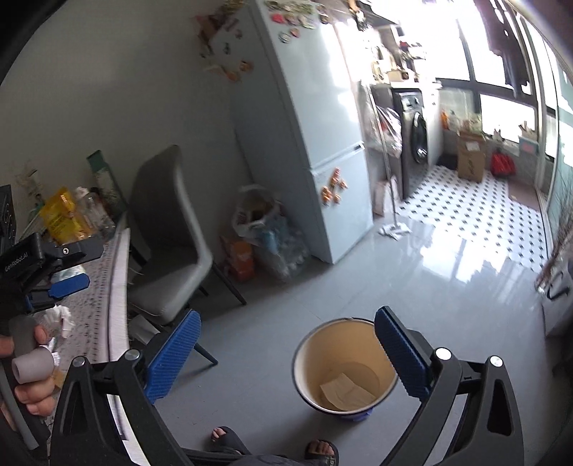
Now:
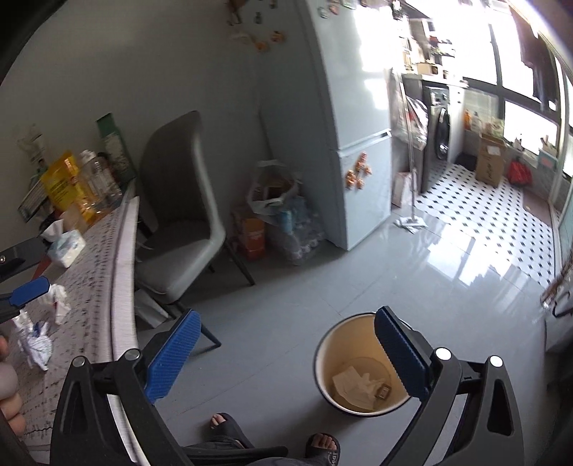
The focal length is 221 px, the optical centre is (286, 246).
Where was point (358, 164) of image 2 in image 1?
[332, 179]
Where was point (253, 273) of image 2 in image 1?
[243, 293]
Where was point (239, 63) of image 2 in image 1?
[215, 93]
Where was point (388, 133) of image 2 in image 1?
[360, 146]
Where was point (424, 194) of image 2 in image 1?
[407, 200]
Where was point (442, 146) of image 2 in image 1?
[420, 150]
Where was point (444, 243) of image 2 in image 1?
[429, 245]
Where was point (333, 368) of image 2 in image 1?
[319, 376]
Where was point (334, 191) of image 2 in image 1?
[312, 208]
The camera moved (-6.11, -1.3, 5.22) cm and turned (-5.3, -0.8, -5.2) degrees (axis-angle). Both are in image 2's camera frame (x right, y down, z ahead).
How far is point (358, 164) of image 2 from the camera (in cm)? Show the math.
Match in image 1: (332, 179)
Lens distortion: too large to triangulate
Depth by eye ≈ 93.3 cm
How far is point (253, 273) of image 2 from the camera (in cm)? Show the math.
Match in image 1: (243, 293)
Lens distortion: small
Without the rotation = (243, 293) rotated by (5.3, 0.8, 5.2) degrees = (244, 268)
Parallax in x = 244 - 253 = -9 px, too small to triangulate
Depth by eye ≈ 124.7 cm
